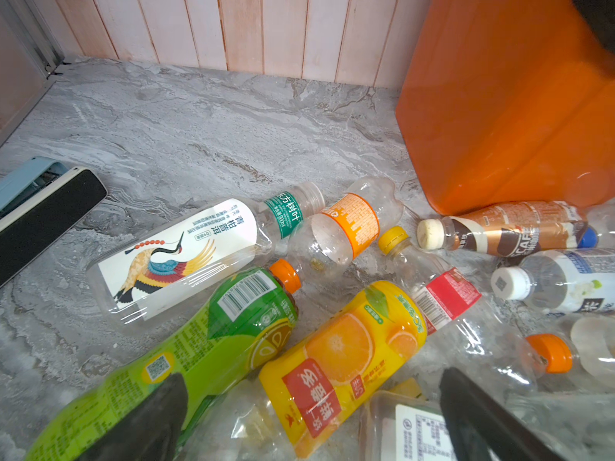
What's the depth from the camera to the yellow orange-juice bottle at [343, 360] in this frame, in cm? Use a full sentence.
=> The z-distance from the camera to the yellow orange-juice bottle at [343, 360] is 17.5cm.
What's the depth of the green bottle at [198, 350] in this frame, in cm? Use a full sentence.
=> The z-distance from the camera to the green bottle at [198, 350] is 16.8cm.
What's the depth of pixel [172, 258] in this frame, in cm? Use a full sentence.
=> The z-distance from the camera to pixel [172, 258] is 20.0cm.
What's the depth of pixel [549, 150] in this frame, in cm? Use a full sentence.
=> The z-distance from the camera to pixel [549, 150] is 23.4cm.
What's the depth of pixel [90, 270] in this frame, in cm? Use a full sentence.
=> The z-distance from the camera to pixel [90, 270] is 18.8cm.
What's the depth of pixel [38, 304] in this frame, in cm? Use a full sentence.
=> The z-distance from the camera to pixel [38, 304] is 23.3cm.
